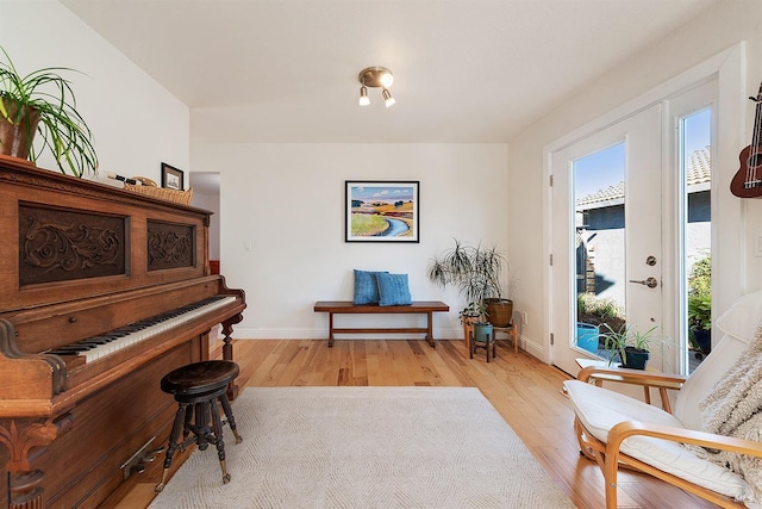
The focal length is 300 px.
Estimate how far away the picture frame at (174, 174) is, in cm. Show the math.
Edge pixels: (162, 162), (184, 190)
Actual size ≈ 29.5 cm
Size in the image = √((184 - 162)² + (190 - 162)²) = 36 px
Distance from the camera = focal length × actual size / size in the image = 300 × 29.5 / 36 = 245.8 cm
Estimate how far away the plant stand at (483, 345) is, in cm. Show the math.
Edge pixels: (471, 331), (471, 359)
Actual size ≈ 28.9 cm
Size in the image = 359 - 331 = 28 px
Distance from the camera = focal length × actual size / size in the image = 300 × 28.9 / 28 = 309.6 cm
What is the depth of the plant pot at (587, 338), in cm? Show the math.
Edge pixels: (588, 323), (588, 352)
Actual size ≈ 24.0 cm
Size in the image = 352 - 323 = 29 px
Distance from the camera = focal length × actual size / size in the image = 300 × 24.0 / 29 = 248.3 cm
